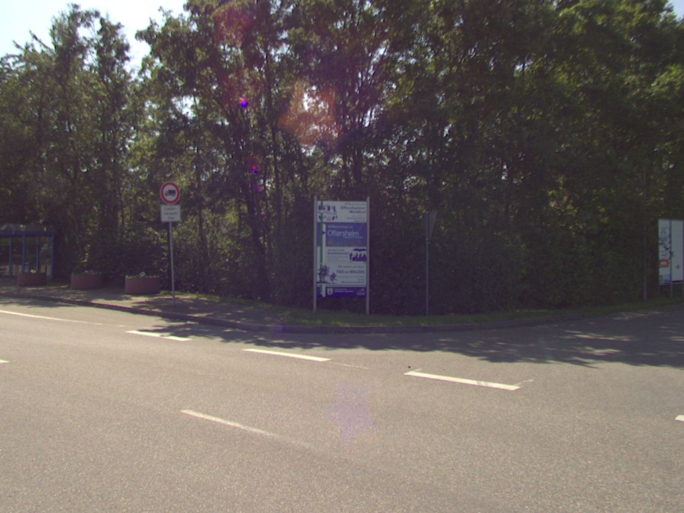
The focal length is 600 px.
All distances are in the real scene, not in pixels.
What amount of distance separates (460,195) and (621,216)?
805 centimetres

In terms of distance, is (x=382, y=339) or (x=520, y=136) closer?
(x=382, y=339)

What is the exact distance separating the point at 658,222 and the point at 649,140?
3287 mm

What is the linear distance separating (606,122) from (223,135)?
14.8 meters

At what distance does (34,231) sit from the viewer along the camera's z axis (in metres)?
27.6

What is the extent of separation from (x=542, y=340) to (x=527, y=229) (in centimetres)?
789

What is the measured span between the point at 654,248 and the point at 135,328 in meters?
19.6

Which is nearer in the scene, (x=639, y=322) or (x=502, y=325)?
(x=502, y=325)

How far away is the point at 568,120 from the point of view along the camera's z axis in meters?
17.7

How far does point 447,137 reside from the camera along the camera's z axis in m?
15.4

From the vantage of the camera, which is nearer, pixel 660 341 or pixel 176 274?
pixel 660 341

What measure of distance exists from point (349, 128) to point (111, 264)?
11433 millimetres

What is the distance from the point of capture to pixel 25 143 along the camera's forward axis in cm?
2303

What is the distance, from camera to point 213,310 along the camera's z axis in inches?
595

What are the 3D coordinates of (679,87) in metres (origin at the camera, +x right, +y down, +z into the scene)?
(10.64, -5.28, 20.68)

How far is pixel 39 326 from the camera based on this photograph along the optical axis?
39.5ft

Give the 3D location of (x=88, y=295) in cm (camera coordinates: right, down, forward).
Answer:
(-873, 133, 1989)

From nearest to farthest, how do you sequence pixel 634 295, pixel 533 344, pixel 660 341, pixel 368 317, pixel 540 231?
pixel 533 344 < pixel 660 341 < pixel 368 317 < pixel 540 231 < pixel 634 295

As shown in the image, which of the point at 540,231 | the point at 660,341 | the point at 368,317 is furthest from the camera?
the point at 540,231

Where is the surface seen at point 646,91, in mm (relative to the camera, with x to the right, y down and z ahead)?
(9855, -5283, 21058)

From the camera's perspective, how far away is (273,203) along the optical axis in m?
19.1

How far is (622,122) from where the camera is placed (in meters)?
21.7

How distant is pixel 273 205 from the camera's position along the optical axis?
19.1m
